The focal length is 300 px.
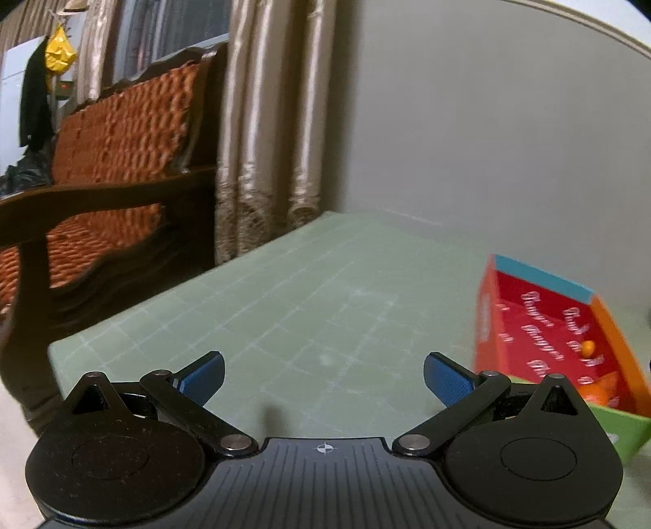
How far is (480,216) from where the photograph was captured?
1.651ft

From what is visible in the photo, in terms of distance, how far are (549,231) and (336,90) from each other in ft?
1.67

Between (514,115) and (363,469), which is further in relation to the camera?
(514,115)

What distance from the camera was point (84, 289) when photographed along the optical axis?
451mm

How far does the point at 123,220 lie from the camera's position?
68.5cm

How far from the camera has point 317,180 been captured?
1.902ft

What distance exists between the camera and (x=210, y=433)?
0.06 meters

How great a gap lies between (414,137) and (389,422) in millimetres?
509

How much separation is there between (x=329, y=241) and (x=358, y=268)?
89 mm

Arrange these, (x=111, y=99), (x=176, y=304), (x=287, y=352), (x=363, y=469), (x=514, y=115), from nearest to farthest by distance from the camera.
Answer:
(x=363, y=469) < (x=287, y=352) < (x=176, y=304) < (x=514, y=115) < (x=111, y=99)

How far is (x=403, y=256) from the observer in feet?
1.40

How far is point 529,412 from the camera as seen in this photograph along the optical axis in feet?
0.21

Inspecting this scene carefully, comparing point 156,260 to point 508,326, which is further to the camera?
point 156,260

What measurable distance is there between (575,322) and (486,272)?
0.542ft

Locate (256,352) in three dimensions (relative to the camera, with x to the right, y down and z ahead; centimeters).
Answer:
(-5.4, 5.4, 22.4)

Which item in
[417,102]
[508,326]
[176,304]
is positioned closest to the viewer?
[176,304]

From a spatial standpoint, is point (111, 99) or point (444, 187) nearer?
point (444, 187)

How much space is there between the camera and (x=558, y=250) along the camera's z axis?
1.451 feet

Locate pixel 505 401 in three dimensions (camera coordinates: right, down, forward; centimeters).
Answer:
(5.7, 3.9, 7.9)

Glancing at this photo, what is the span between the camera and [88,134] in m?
0.82

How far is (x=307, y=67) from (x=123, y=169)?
57.9cm

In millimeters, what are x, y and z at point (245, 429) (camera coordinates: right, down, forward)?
(-49, 88, 161)

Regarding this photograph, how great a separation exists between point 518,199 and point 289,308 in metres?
0.46
